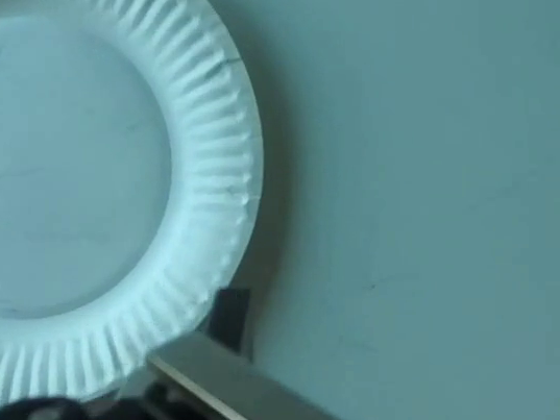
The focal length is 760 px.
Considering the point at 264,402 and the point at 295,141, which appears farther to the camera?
the point at 295,141

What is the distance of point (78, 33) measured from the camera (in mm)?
354

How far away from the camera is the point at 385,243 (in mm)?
335

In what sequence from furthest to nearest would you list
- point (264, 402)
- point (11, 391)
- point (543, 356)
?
1. point (11, 391)
2. point (543, 356)
3. point (264, 402)

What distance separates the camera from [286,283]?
0.342 meters

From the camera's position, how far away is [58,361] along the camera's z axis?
0.355 m

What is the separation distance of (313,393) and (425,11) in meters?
0.175

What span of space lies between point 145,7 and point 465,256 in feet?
0.582

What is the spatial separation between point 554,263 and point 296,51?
0.478 feet

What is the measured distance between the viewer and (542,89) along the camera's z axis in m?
0.323

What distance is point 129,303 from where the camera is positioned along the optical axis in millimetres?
351

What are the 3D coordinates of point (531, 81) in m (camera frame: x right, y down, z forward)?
(0.108, -0.055, 0.324)

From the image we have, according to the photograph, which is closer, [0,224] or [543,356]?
[543,356]

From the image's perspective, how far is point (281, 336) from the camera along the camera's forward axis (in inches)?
13.45

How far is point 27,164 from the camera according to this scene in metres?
0.361

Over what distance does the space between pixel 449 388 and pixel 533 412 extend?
0.036 m

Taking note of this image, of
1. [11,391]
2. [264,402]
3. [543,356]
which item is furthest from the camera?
[11,391]

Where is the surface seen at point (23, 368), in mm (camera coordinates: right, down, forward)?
(-117, 73, 357)

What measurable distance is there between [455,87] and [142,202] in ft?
0.490

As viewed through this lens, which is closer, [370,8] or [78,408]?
[78,408]

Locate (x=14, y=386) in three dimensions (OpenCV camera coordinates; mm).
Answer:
(-122, 81, 357)

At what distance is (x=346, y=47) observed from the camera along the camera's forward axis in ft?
1.113

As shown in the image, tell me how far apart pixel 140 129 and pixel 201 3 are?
2.49 inches
